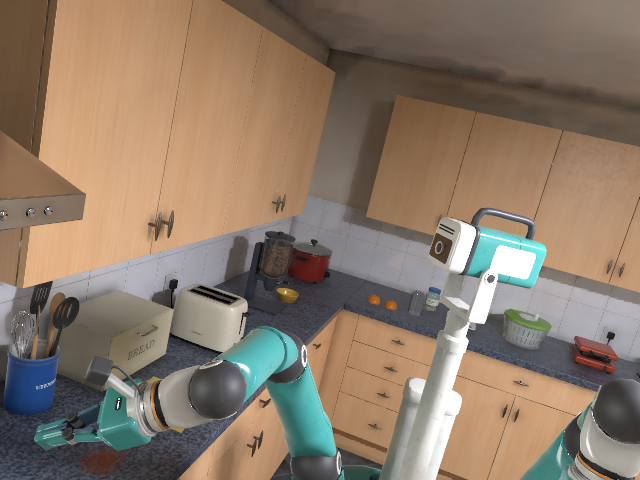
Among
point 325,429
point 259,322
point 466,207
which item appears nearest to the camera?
point 325,429

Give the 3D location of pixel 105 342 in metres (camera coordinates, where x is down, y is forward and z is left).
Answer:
(0.299, 1.543, 0.626)

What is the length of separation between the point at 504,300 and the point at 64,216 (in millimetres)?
2873

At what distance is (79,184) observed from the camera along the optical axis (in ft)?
3.717

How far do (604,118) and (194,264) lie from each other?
2383 mm

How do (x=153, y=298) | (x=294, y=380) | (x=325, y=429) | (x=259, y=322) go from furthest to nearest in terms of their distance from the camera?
(x=259, y=322)
(x=153, y=298)
(x=325, y=429)
(x=294, y=380)

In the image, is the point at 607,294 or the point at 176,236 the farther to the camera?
the point at 607,294

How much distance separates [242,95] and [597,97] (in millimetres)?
2118

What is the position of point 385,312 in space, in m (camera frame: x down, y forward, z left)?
(0.402, 2.930, -0.363)

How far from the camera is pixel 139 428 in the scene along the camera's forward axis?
0.651 metres

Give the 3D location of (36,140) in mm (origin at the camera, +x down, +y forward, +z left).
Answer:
(-189, 1006, 539)

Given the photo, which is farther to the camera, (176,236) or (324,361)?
(324,361)

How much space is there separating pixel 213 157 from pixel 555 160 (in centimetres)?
194.6

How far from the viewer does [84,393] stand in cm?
154.5

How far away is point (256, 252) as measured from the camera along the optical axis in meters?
2.529

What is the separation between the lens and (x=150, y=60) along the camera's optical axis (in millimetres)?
1240

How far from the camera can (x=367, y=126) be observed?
3.372 meters

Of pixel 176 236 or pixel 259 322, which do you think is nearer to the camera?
pixel 176 236

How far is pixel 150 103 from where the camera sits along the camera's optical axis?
128.5 centimetres

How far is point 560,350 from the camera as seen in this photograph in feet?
9.823

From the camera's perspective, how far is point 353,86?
3.364 m

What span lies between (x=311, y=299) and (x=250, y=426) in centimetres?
99.8

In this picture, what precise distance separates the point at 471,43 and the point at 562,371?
65.33 inches
